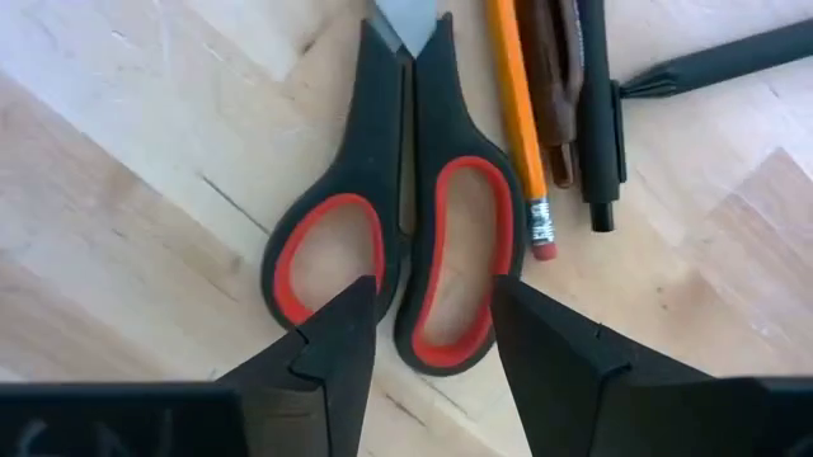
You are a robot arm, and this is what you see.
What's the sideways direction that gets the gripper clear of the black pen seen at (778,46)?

left

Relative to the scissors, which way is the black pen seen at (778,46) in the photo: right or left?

right

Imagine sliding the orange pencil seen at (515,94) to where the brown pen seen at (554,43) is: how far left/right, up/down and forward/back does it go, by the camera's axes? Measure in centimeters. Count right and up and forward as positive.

+1.0, +1.3, -0.2

